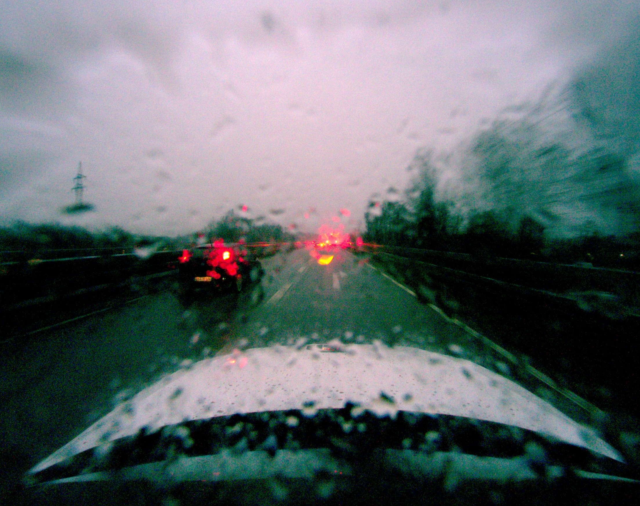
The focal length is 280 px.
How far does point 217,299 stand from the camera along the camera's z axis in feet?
22.2

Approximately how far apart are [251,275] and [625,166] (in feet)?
38.3

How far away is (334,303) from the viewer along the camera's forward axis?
271 inches

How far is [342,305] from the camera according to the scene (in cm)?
675

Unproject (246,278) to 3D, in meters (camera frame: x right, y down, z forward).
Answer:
(-2.37, 0.81, 9.21)

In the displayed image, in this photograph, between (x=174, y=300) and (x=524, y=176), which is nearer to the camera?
(x=174, y=300)

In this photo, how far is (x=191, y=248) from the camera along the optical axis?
22.6 ft

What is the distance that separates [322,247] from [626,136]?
42.7 m

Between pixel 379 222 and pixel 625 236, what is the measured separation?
35250 millimetres

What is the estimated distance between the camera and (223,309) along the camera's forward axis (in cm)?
654

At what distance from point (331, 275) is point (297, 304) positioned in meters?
4.94

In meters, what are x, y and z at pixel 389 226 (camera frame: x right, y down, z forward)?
(8.84, -3.39, 35.45)

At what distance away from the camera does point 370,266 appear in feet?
51.0

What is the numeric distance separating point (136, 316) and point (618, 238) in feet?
40.5

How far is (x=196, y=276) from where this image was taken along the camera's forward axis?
664 cm

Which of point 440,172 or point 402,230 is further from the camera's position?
point 402,230

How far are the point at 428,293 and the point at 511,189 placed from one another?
6.51 metres

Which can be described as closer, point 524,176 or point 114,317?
point 114,317

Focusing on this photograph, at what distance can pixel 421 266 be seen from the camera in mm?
9812

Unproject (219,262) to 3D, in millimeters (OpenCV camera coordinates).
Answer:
(-2367, 213, 6760)

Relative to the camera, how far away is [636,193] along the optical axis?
19.5ft

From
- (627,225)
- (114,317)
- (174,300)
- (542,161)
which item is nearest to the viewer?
(114,317)

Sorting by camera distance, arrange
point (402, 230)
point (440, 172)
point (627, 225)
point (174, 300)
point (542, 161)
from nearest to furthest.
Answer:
point (174, 300) < point (627, 225) < point (542, 161) < point (440, 172) < point (402, 230)
